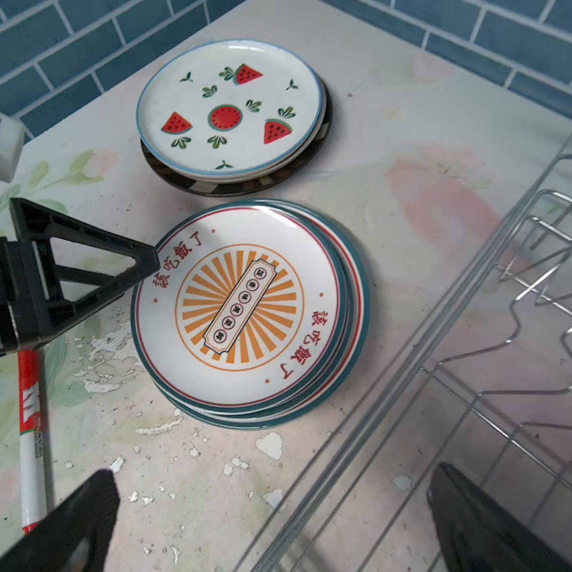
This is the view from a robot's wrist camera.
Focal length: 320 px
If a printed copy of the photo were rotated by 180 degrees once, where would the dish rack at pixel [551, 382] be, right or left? left
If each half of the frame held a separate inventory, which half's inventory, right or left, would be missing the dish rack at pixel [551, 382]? left
